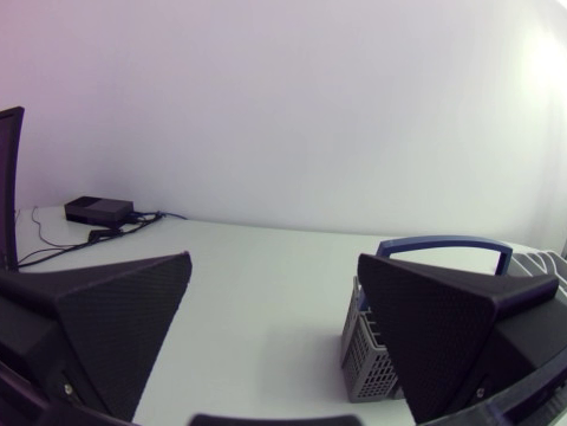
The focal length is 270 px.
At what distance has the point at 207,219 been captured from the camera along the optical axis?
847mm

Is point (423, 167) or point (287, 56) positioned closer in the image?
point (287, 56)

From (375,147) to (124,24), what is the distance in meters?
0.934

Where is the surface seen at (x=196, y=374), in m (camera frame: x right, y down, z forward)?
(-0.118, 0.228, 0.312)

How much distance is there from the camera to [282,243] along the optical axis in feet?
2.426

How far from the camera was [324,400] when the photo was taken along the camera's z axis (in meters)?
0.288

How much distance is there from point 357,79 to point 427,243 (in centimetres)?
58.2

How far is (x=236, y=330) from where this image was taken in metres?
0.409

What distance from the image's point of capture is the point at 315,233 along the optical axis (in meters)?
0.811

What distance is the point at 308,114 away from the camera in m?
0.722

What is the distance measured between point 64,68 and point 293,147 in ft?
3.177

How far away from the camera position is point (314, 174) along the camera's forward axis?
2.566ft

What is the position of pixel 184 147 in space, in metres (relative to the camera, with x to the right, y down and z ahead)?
(-0.305, -0.200, 0.769)

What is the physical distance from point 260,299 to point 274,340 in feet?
0.360

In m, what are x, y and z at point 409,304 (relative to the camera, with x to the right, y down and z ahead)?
(0.038, 0.028, 0.071)

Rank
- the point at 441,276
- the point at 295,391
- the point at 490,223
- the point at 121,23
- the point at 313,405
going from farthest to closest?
1. the point at 490,223
2. the point at 121,23
3. the point at 295,391
4. the point at 313,405
5. the point at 441,276

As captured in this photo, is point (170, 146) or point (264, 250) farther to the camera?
point (170, 146)

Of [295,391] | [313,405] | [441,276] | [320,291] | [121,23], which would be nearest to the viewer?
[441,276]

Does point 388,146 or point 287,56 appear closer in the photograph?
point 287,56

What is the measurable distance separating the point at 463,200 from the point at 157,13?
1210mm

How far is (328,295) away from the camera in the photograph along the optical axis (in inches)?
20.63

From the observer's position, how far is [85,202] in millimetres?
730

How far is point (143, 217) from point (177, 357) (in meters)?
0.585
